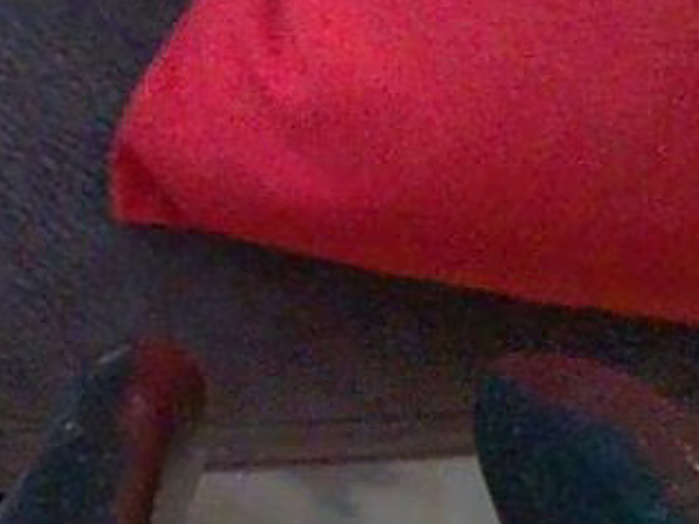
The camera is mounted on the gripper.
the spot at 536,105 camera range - 14.1 centimeters
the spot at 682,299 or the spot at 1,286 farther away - the spot at 1,286
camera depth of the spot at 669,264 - 15.5 centimeters
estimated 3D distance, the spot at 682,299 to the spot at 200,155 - 8.7 centimeters
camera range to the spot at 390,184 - 14.5 centimeters
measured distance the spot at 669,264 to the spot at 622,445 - 8.6 centimeters
